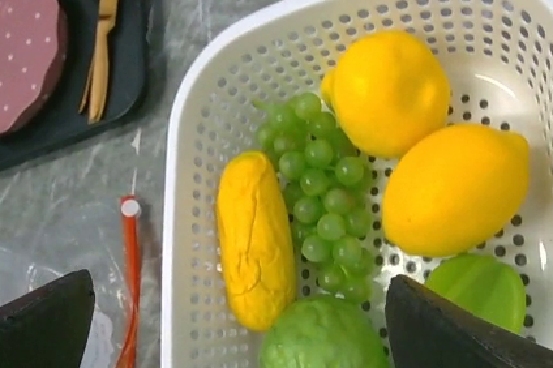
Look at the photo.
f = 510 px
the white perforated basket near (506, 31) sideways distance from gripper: Right 14.7 cm
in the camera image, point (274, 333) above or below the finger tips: Below
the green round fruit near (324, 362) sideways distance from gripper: Right 4.3 cm
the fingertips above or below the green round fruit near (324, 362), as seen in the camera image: Above
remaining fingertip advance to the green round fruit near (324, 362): 3.8 cm
